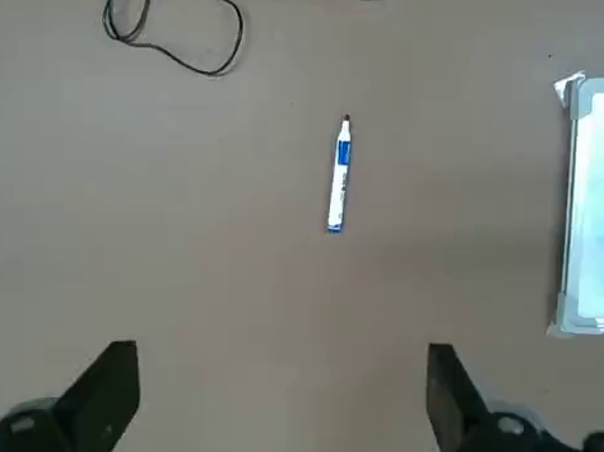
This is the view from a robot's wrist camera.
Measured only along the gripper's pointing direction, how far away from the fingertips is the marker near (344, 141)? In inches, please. 17 inches.
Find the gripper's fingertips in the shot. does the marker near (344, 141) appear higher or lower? Higher.
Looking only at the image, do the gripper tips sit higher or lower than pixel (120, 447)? Higher.
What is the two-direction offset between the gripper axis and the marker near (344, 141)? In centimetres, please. 4 centimetres right, then 5 centimetres up.
